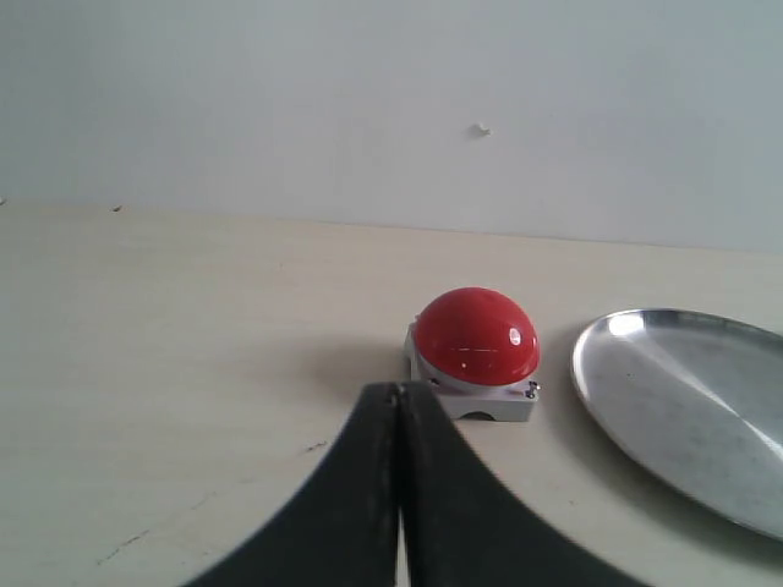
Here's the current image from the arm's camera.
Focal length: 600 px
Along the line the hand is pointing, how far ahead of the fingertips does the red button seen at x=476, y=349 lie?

~24.5 cm

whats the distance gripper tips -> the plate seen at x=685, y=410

~39.4 cm

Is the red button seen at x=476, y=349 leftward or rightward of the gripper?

right

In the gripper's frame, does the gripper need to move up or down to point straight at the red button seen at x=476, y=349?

down

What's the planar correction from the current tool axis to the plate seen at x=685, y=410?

right by 21.4 cm; down by 18.1 cm

